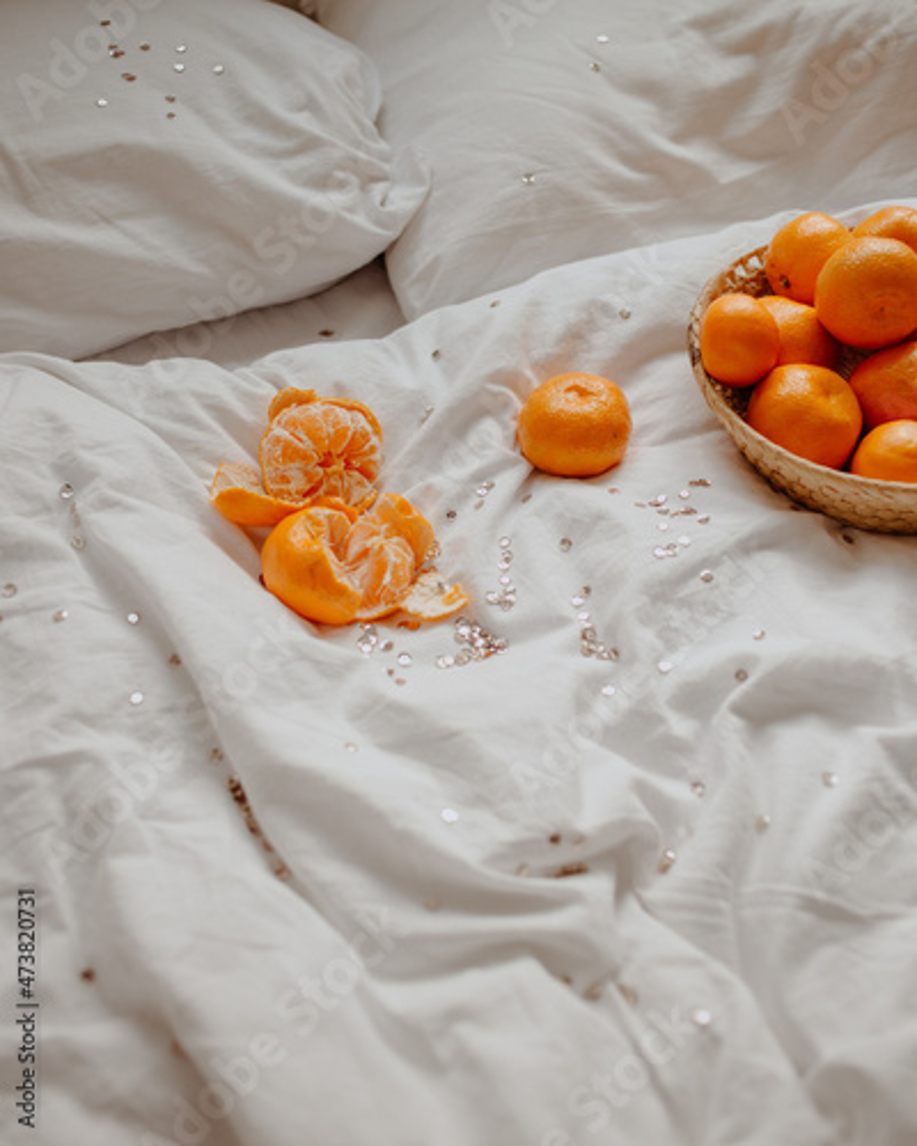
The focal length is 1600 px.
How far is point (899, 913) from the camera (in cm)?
70.2
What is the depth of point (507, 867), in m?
0.71
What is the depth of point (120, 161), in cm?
99.1
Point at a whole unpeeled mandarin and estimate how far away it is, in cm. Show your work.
Location: (574, 425)
Endpoints: (519, 438), (629, 411)
Size in pixels = √((629 − 519)² + (438 − 411)²) = 113 px
Actual size ≈ 6.2 cm
Depth = focal length × actual size / size in pixels = 1600 × 6.2 / 113 = 87.8 cm
